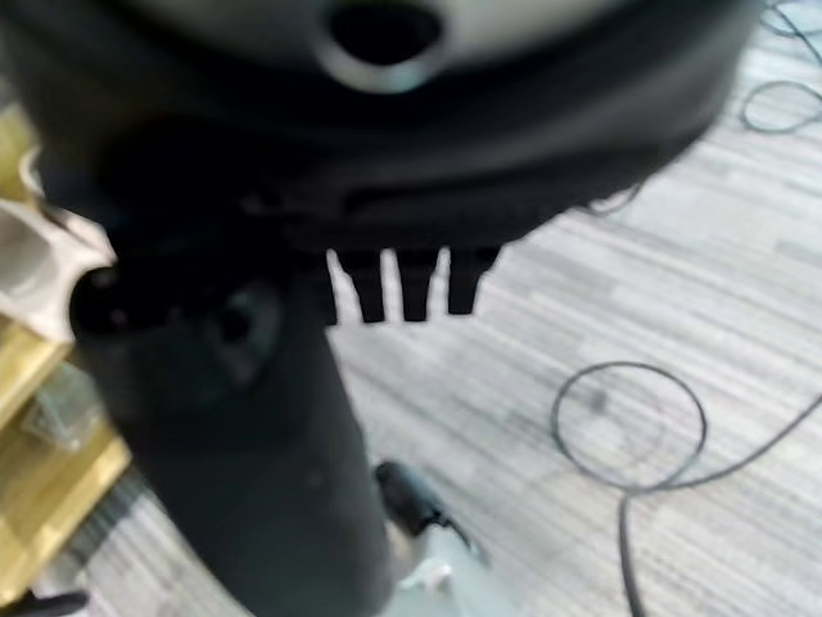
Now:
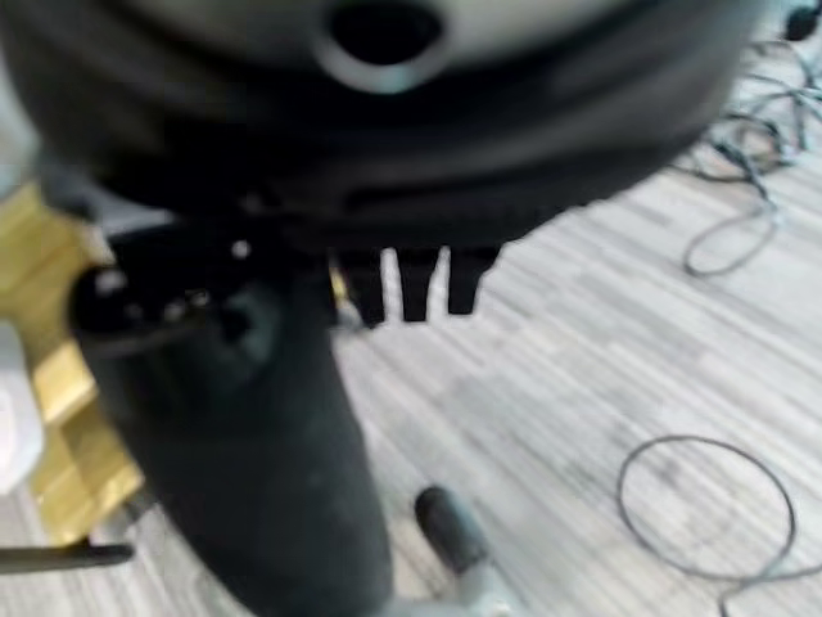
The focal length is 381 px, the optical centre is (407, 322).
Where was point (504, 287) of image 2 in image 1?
hidden
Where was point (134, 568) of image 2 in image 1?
[91, 613]
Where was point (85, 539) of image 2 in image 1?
[29, 593]
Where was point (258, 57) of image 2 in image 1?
on the gripper
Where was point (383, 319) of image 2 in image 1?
on the gripper
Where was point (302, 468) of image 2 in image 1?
on the gripper
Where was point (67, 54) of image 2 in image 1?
on the gripper
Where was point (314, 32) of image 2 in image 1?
on the gripper
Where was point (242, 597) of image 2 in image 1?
on the gripper
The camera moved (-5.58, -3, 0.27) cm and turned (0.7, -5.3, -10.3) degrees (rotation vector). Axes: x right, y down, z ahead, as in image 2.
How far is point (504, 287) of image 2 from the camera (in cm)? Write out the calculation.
Match in image 1: hidden, so can't triangulate
Depth ~ 66.6 cm
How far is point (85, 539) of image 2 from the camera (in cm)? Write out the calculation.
Match in image 1: (29, 593)
Lens distortion: too large to triangulate
Depth ~ 51.8 cm
